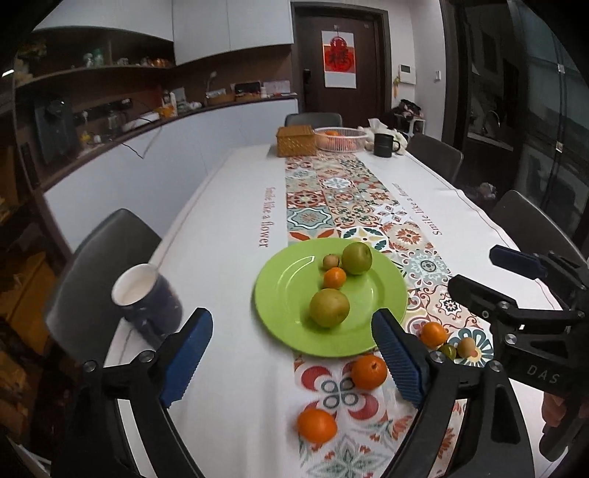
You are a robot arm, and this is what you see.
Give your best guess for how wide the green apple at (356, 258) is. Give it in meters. ~0.049m.
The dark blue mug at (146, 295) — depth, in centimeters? ~23.8cm.
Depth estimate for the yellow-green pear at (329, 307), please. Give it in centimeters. ~26.2cm.
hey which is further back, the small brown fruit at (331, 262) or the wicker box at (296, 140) The wicker box.
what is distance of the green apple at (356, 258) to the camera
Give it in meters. ~0.327m.
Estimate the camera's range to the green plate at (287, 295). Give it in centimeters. ~33.2cm.
